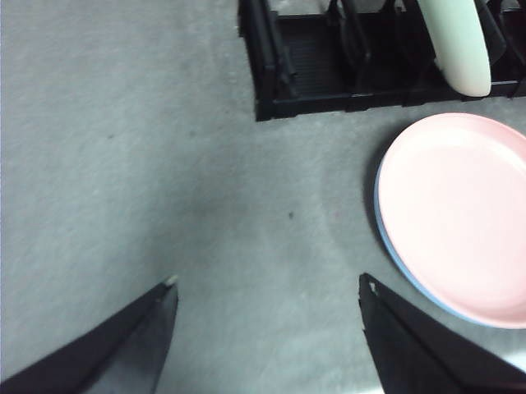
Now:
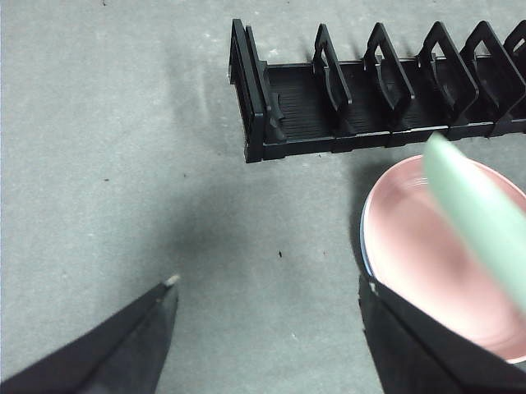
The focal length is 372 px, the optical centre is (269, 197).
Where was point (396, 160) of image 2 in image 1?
[414, 120]
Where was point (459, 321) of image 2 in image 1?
[473, 285]
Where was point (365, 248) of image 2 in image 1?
[379, 210]
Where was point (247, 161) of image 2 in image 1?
[257, 119]
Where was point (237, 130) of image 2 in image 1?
[246, 87]
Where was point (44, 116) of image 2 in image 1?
[45, 70]
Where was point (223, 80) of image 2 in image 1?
[231, 32]
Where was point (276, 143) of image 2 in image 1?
[287, 100]
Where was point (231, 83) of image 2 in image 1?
[240, 36]
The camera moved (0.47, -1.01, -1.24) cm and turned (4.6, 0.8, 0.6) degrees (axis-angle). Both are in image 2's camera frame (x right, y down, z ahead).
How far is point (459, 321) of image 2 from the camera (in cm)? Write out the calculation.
Same point in image 1: (473, 285)
Lens distortion: small
Corrected for the turn = (473, 285) rotated by (-4.6, -0.8, -0.6) degrees = (472, 314)
Disparity in x = 472 - 459 = 13 px
Pixels from centre = 472 - 269 = 203 px
Depth = (focal length * move right - pixels from centre * move ahead) / disparity = (372 * 0.47 - 203 * (-1.24)) / 13 = (174.84 - (-251.72)) / 13 = 426.56 / 13 = 32.8 cm
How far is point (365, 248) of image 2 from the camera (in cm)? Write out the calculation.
Same point in image 1: (379, 210)
Lens distortion: small
Corrected for the turn = (379, 210) rotated by (-4.6, -0.8, -0.6) degrees = (374, 239)
Disparity in x = 374 - 365 = 9 px, too small to triangulate
Estimated depth ~ 33.6 cm
